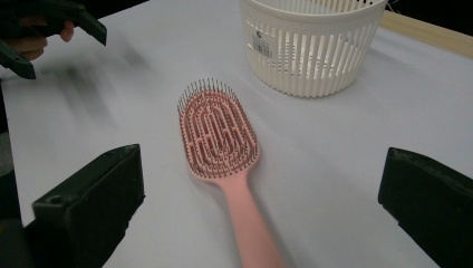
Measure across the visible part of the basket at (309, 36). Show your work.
Actual span ~ 12.9 cm
Edges: (247, 48), (367, 48)
Span in the image = 367 - 247 = 120 px
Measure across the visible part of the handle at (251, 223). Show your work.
Actual span ~ 2.2 cm
Edges: (234, 230), (262, 219)
Span in the image = sqrt((262 - 234)**2 + (230 - 219)**2) = 30 px
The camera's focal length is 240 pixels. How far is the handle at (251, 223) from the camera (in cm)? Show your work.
Depth = focal length * actual span / span in the image = 240 * 2.2 / 30 = 17.6 cm
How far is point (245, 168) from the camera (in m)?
0.212
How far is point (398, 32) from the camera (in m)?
0.381
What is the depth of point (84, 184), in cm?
6.2
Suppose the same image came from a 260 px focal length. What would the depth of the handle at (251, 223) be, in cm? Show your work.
Depth = focal length * actual span / span in the image = 260 * 2.2 / 30 = 19.1 cm
